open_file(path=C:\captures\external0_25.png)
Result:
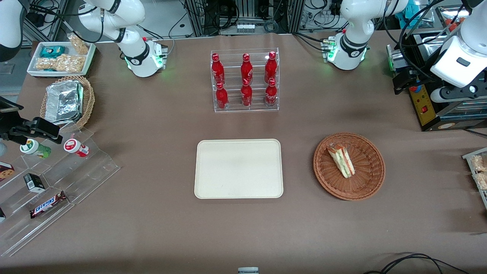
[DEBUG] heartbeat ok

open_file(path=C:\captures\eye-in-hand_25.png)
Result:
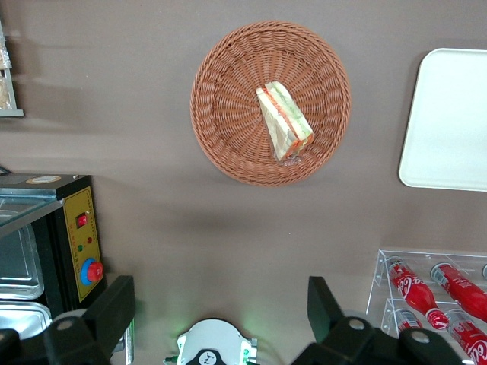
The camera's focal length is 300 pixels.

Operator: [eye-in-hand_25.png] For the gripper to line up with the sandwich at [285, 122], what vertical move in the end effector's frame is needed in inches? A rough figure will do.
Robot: A correction of 4 inches up.
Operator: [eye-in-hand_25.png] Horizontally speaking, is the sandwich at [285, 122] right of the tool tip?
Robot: yes
